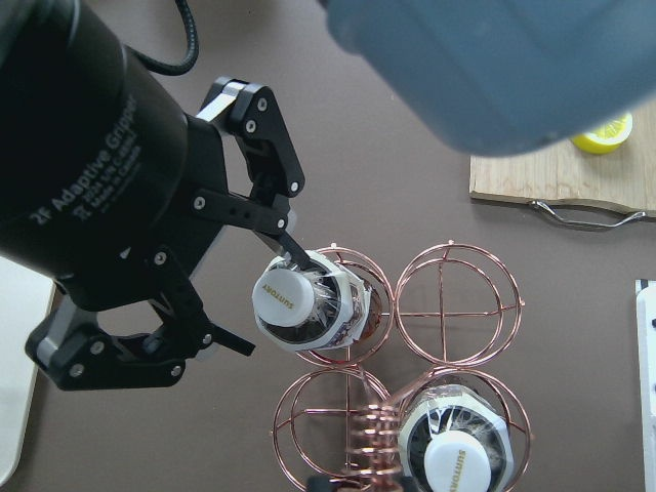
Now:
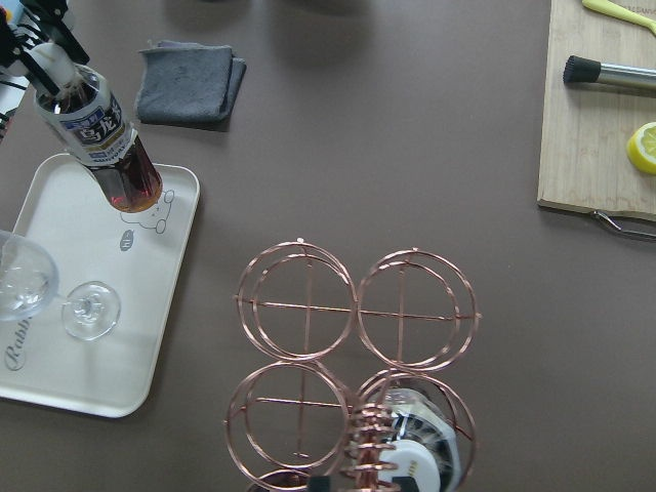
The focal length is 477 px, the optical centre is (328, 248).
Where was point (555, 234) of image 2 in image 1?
[490, 230]
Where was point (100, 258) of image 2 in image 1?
out of view
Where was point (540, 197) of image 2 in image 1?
[472, 188]
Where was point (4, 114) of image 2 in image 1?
out of view
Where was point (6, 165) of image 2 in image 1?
out of view
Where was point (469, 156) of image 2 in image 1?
[391, 144]
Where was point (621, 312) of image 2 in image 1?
[567, 315]
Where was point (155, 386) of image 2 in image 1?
[28, 452]
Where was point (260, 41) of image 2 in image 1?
[141, 18]
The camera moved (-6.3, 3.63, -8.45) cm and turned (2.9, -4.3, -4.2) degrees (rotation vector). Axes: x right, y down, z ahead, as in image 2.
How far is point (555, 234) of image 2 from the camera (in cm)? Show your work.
Match in image 1: (490, 230)
Lens distortion: small
With the camera's turn undone = (490, 230) rotated by (-2.9, 4.3, 4.2) degrees = (531, 268)
Disparity in y = 268 - 234 = 34 px
Pixels from centre = 268 - 248 = 20 px
Depth = (focal length × move down - pixels from centre × move ahead) / disparity = (477 × 3.63 - 20 × (-8.45)) / 34 = (1731.51 - (-169)) / 34 = 1900.51 / 34 = 55.9 cm
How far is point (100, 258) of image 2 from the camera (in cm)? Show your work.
Match in image 1: out of view, so can't triangulate
Estimated depth ≈ 58.3 cm
